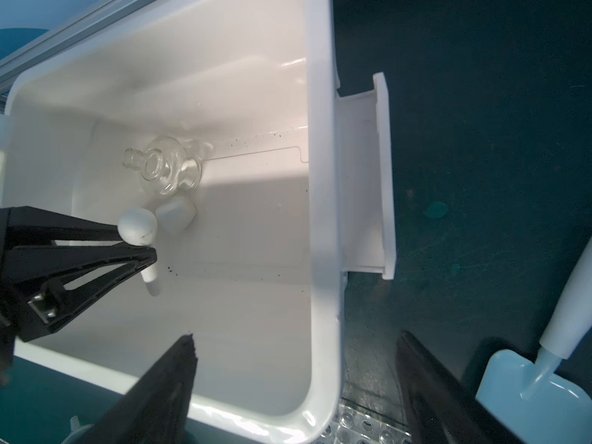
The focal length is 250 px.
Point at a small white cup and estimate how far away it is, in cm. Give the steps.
Location: (175, 215)
Edge pixels: (166, 202), (186, 227)
Size in pixels = √((186 - 166)² + (227 - 202)²) = 32 px
Actual size ≈ 4.0 cm
Distance from the camera = focal length × actual size / size in pixels = 250 × 4.0 / 32 = 31.2 cm
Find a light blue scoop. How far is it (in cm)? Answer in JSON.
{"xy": [548, 365], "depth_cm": 19.9}
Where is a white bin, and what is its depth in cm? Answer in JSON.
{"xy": [320, 193], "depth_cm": 11.4}
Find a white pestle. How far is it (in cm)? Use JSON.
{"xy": [136, 227], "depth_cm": 18.0}
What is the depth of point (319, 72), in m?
0.120
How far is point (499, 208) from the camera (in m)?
0.226
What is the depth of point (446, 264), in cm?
23.9
